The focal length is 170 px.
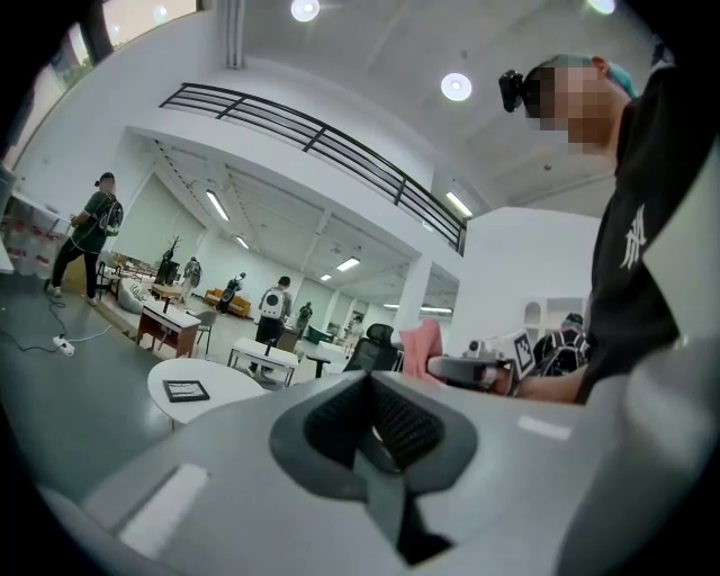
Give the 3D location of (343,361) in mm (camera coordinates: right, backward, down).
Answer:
(-529, -4283, 1981)

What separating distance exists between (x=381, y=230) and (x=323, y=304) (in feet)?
15.150

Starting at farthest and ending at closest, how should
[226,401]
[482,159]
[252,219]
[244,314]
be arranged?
[244,314] → [252,219] → [482,159] → [226,401]

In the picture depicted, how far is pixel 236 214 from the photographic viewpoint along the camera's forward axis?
3600 mm

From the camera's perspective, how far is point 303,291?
19.610ft

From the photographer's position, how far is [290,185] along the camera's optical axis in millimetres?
1824

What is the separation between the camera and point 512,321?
1737mm

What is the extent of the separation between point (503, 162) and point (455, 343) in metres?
3.922

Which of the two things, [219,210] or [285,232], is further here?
[285,232]

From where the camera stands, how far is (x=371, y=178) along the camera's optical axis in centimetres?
243.4

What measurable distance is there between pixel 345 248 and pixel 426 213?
74.08 inches

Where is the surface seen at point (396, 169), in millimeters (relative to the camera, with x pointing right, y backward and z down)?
(566, -2551, -2034)

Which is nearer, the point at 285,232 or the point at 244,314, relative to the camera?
the point at 285,232

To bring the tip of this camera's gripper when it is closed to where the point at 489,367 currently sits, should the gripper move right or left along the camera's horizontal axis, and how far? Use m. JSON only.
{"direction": "right", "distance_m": 0.154}

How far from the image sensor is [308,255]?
4605 mm

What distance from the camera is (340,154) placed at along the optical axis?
2.220 m

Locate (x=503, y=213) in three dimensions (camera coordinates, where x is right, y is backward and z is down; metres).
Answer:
(2.419, -2.312, -1.287)

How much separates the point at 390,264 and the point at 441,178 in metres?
2.554

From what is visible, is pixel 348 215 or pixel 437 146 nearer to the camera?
pixel 348 215

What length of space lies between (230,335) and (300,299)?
2.749 meters

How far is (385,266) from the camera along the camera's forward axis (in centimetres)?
406.7

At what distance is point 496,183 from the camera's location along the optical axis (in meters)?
3.066

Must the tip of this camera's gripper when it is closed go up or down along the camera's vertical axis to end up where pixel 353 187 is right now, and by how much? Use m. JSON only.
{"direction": "up", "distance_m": 1.359}

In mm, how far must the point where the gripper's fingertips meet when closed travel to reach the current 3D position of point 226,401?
787

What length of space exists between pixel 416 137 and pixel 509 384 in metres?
4.309

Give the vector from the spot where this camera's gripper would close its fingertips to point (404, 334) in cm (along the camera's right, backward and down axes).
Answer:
(4.6, -10.5, 0.9)

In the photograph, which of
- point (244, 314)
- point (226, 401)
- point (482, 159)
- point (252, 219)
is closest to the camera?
point (226, 401)
